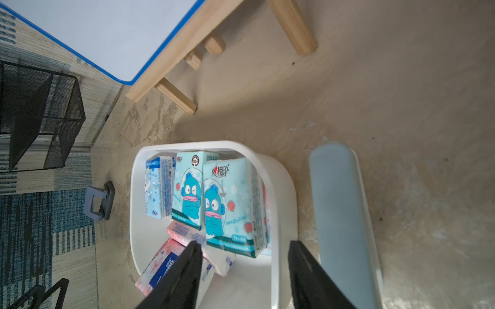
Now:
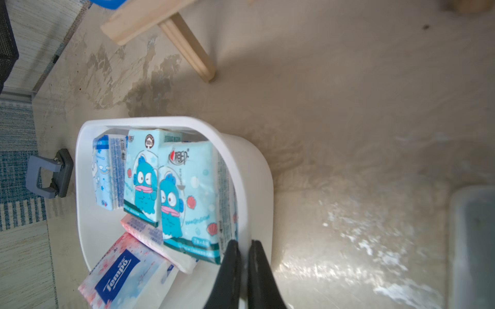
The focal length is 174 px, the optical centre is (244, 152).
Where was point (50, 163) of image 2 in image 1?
[100, 191]
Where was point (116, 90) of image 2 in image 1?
[142, 131]
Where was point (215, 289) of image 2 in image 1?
on the gripper
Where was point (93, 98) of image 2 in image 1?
[128, 140]
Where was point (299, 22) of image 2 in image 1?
[236, 71]
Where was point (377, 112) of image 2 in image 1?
[279, 115]
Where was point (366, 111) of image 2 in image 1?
[274, 116]
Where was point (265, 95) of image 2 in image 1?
[224, 117]
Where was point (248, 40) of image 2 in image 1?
[212, 86]
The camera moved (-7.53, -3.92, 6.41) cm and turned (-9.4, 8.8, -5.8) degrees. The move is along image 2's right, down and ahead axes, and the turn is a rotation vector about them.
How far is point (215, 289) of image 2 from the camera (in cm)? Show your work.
Match in image 1: it moves with the camera, so can't triangulate
Depth by eye ≈ 6.3 cm
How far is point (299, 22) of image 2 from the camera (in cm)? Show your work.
Match in image 1: (236, 71)
Lens distortion: small, but non-square pixels can throw off triangulation
Depth by eye ≈ 13.9 cm
